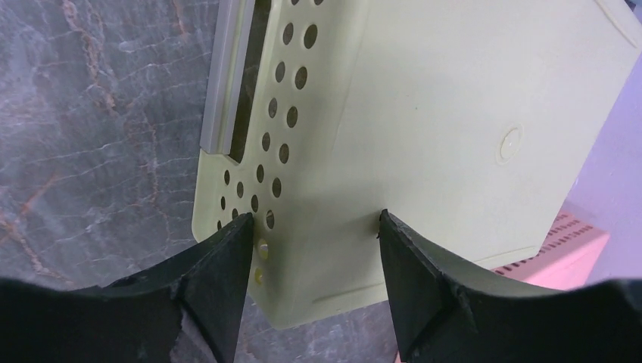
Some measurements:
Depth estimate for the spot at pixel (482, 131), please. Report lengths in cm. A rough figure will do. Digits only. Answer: 16
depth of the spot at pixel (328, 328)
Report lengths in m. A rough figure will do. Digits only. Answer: 0.30
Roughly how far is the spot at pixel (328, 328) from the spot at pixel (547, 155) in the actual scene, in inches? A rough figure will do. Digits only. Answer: 9
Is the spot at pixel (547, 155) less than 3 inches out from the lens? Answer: No.
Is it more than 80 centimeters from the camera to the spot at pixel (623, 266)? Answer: No.
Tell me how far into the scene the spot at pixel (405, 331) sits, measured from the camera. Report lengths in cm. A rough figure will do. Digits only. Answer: 10
